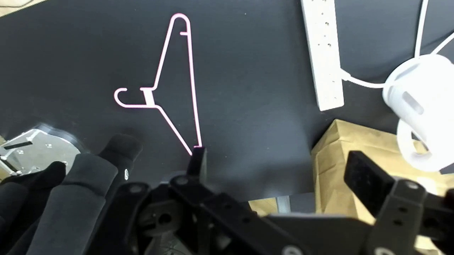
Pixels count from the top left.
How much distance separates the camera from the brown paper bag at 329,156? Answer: 587 millimeters.
